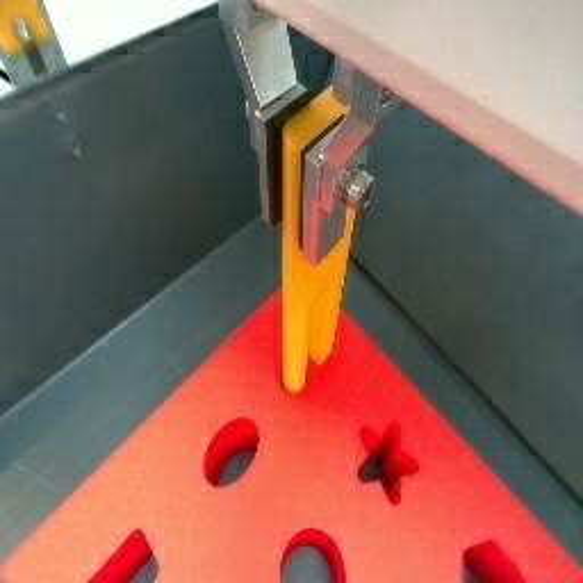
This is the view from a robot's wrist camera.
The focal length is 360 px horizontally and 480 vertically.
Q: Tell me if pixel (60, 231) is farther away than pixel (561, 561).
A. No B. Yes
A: B
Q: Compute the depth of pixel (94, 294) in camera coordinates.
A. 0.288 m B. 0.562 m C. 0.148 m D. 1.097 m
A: A
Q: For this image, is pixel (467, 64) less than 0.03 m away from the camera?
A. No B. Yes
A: A
